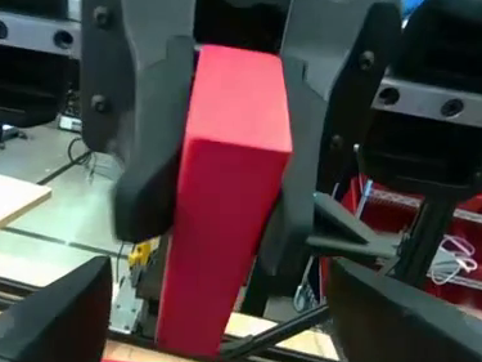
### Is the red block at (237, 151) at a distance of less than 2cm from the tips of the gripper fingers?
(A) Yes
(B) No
(B)

